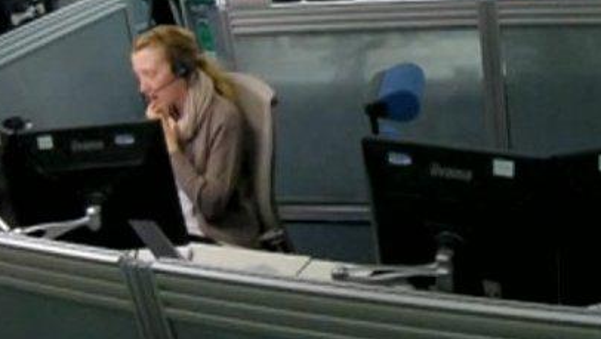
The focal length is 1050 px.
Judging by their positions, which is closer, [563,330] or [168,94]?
[563,330]

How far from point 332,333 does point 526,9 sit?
9.11 ft

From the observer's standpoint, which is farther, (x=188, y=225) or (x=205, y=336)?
(x=188, y=225)

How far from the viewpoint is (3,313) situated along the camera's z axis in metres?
2.66

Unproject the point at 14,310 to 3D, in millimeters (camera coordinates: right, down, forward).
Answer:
(-707, 346, 2628)

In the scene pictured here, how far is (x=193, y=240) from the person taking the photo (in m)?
3.43

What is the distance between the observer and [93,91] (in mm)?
5354

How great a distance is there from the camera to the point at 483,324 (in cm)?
198

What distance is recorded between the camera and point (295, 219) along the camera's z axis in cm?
530

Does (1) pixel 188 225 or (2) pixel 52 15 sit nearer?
(1) pixel 188 225

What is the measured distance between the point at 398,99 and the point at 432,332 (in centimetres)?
179

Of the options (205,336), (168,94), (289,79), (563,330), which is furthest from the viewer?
(289,79)

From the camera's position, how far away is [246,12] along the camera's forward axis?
16.2 feet

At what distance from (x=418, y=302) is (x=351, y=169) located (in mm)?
3071

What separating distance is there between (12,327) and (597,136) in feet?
9.78

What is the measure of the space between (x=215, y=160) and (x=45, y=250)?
1131mm

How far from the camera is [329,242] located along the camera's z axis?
16.5 ft

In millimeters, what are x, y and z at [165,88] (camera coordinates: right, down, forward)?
(-465, -281, 3607)

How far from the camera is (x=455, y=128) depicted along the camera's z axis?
4932 mm

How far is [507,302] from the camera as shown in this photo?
1.97 metres

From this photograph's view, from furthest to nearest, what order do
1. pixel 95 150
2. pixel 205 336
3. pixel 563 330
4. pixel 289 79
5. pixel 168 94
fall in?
pixel 289 79 → pixel 168 94 → pixel 95 150 → pixel 205 336 → pixel 563 330

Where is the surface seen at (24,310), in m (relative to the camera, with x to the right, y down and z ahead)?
(-0.68, 0.34, 2.60)

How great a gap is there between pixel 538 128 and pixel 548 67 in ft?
1.03
